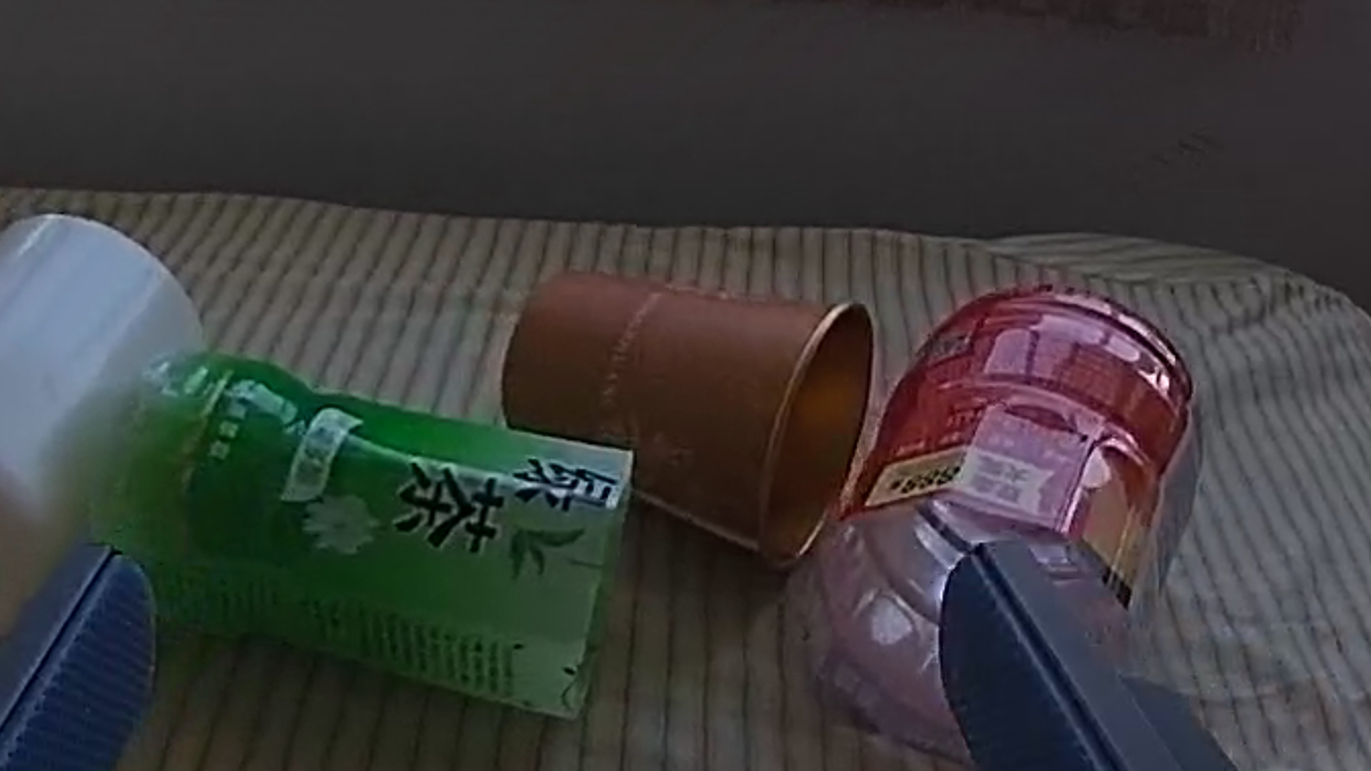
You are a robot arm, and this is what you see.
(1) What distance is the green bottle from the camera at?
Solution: Roughly 24.8cm
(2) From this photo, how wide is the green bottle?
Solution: Roughly 5.5cm
